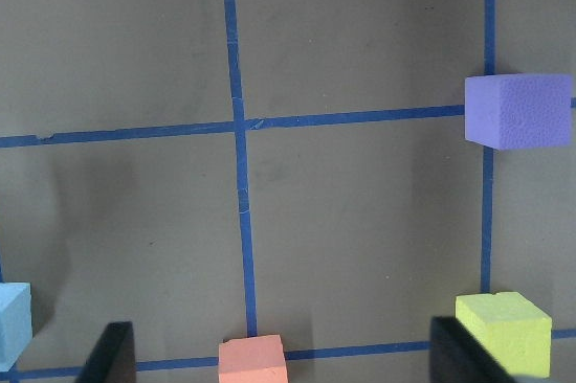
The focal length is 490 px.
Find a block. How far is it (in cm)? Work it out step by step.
Pixel: (514, 112)
Endpoints: (518, 74), (518, 148)
Size in the image = 148 − 74 = 74 px
True size ≈ 6.0 cm
Depth = focal length × true size ÷ size in the image = 490 × 6.0 ÷ 74 = 39.7 cm
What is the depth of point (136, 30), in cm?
44.3
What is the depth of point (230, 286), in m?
0.486
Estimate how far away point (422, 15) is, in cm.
44.7
